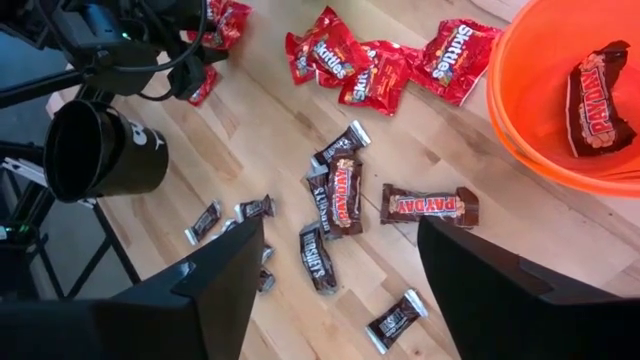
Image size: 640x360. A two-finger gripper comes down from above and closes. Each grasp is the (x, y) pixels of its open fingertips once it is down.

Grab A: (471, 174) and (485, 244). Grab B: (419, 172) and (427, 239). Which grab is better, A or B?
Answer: B

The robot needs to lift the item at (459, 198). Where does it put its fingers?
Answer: [[427, 183], [427, 223]]

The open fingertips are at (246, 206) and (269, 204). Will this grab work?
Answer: No

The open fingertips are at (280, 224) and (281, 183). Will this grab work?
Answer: No

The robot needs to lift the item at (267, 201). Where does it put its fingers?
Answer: [[255, 191], [260, 219]]

